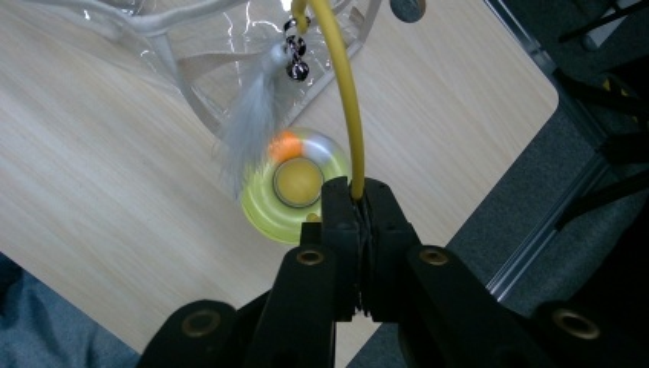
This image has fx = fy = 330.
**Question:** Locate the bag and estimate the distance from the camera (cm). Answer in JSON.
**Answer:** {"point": [207, 29], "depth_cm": 37.0}

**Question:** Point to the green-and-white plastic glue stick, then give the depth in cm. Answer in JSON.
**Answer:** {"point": null, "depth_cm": null}

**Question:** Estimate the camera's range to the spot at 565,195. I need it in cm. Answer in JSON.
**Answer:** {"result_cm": 128.2}

